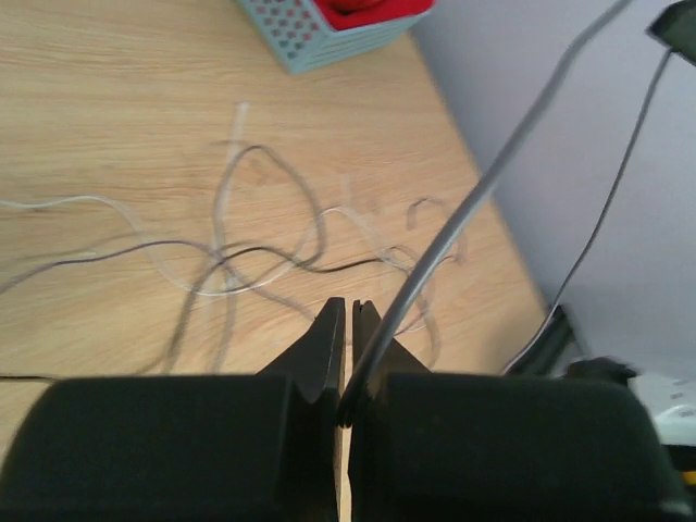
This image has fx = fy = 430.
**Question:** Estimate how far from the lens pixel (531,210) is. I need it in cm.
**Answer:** I'd say 77cm.

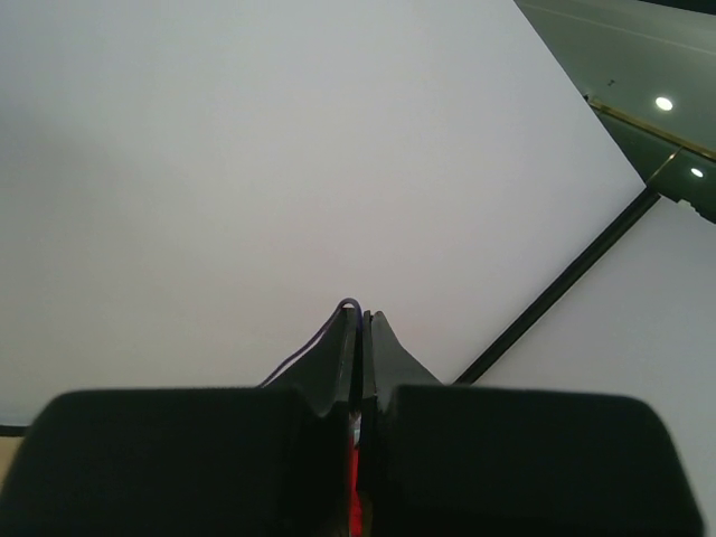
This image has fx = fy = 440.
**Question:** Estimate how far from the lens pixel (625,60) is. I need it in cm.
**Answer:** I'd say 253cm.

